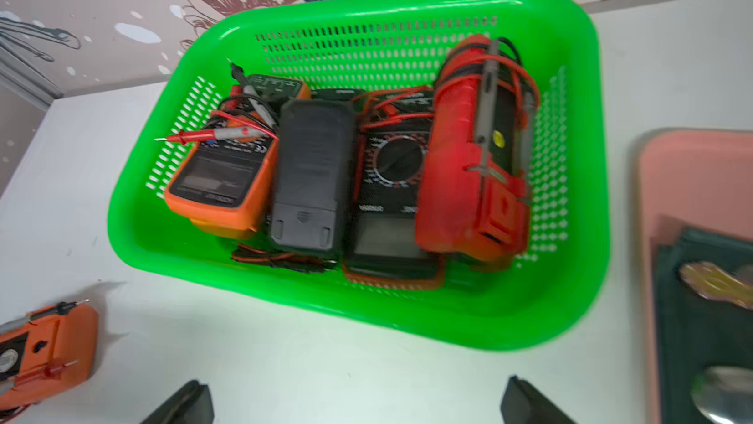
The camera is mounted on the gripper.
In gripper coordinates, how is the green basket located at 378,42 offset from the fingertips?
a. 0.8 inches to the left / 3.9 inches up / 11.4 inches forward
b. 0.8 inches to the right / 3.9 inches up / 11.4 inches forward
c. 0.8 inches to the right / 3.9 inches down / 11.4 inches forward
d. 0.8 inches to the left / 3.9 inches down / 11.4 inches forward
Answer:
b
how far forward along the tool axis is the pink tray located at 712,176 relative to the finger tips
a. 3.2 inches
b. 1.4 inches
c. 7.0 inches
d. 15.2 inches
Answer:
c
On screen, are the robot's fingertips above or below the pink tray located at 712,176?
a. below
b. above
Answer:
a
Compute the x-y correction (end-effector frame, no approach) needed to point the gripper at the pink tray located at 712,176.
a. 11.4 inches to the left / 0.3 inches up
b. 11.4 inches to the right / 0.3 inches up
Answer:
b
